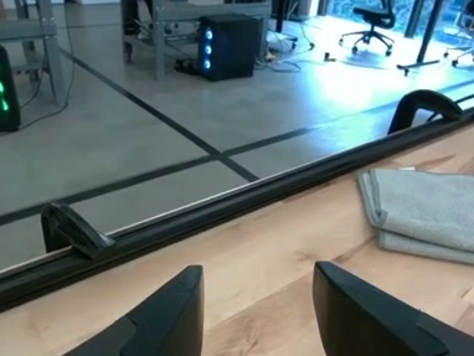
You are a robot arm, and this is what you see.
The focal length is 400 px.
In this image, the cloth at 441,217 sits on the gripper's right.
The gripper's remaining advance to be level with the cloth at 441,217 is 0.275 metres.
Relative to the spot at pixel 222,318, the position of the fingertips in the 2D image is higher.
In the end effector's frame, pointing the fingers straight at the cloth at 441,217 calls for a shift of 0.208 metres to the right and 0.086 metres down.
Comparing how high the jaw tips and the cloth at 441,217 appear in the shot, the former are lower.
